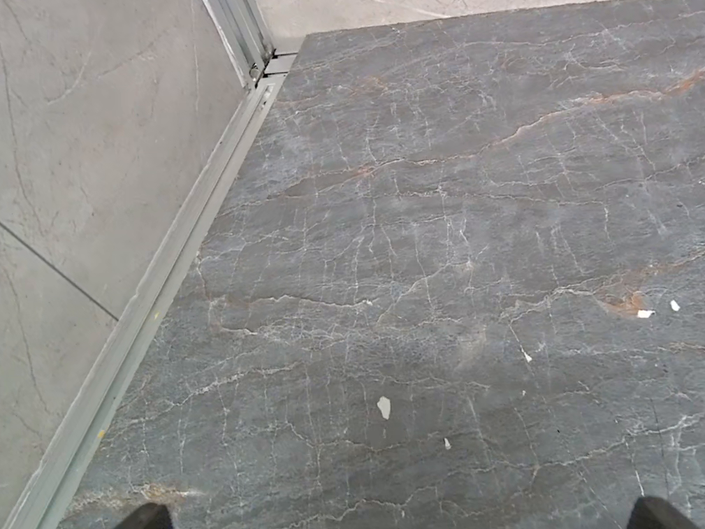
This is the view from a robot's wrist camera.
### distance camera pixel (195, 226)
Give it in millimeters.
I'd estimate 372 millimeters.

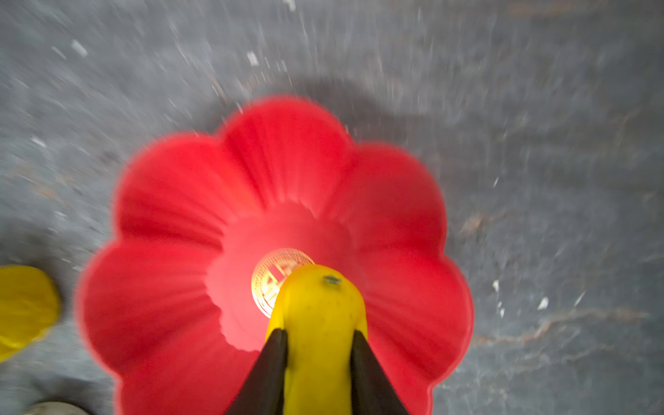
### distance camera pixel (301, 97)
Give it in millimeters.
I'd estimate 193 millimeters.

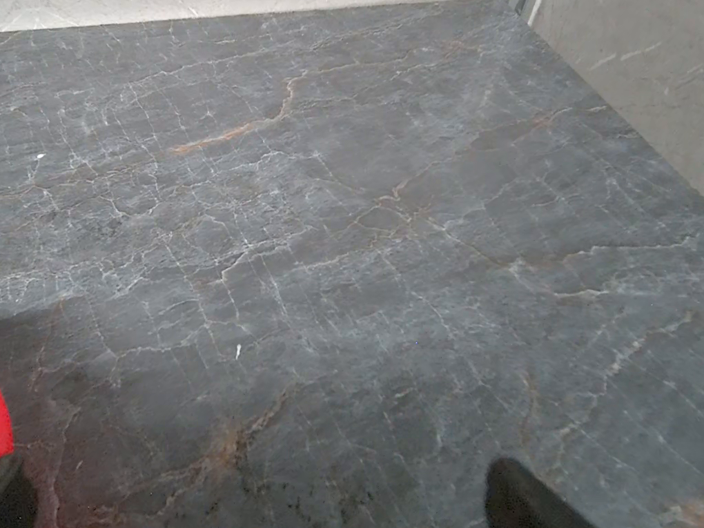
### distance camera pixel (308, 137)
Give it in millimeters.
I'd estimate 283 millimeters.

